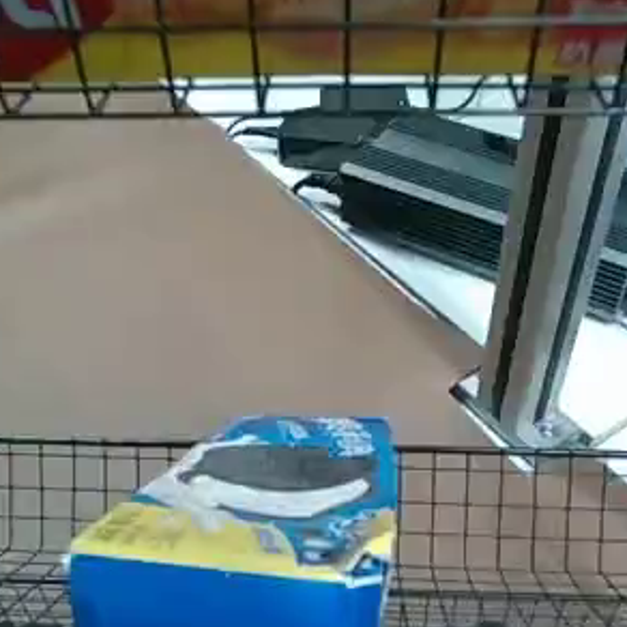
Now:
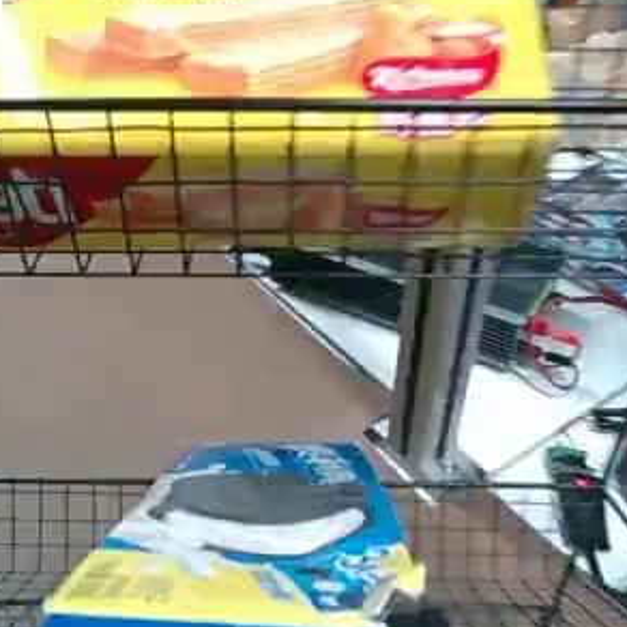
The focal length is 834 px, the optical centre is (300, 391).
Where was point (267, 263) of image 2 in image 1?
[337, 201]
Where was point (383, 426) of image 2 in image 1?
[471, 383]
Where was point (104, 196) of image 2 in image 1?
out of view
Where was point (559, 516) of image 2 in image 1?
out of view
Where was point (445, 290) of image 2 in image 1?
[560, 218]
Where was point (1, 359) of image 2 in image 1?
[43, 306]
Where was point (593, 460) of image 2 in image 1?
out of view
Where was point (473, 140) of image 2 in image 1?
out of view
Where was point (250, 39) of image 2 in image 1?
out of view
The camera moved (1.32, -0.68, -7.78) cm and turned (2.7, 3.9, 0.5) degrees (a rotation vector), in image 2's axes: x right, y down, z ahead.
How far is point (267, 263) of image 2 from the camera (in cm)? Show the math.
Same point in image 1: (337, 201)
Lens distortion: small
Without the rotation = (337, 201) rotated by (-2.7, -3.9, -0.5) degrees = (279, 242)
Parallax in y = 242 - 263 = -21 px
Pixels from centre = 242 - 391 = -149 px
Depth = (focal length * move down - pixels from centre * move ahead) / parallax = (834 * (-0.68) - (-149) * (-7.78)) / (-21) = (-567.12 - 1159.22) / (-21) = -1726.34 / (-21) = 82.2 cm
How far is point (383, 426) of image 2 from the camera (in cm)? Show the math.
Same point in image 1: (471, 383)
Lens distortion: small
Without the rotation = (471, 383) rotated by (-2.7, -3.9, -0.5) degrees = (413, 421)
Parallax in x = 413 - 383 = 30 px
Pixels from centre = 413 - 300 = 113 px
Depth = (focal length * move right - pixels from centre * move ahead) / parallax = (834 * 1.32 - 113 * (-7.78)) / 30 = (1100.88 - (-879.14)) / 30 = 1980.02 / 30 = 66.0 cm
